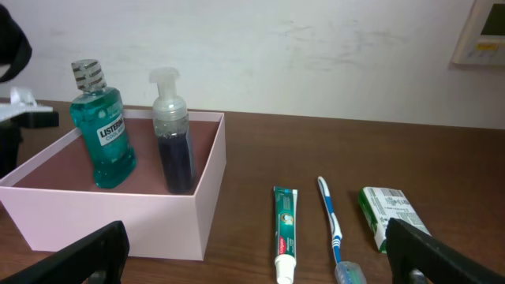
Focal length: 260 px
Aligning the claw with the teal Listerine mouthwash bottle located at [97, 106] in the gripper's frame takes 0.19 m left and 0.02 m down.
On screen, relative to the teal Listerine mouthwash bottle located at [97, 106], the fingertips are lower.
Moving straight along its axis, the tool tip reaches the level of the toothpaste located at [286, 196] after 0.22 m.
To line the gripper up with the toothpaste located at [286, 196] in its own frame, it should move 0.05 m right and 0.14 m down.
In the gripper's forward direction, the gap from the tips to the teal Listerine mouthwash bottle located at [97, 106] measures 0.24 m.
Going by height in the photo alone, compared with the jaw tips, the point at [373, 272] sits lower.
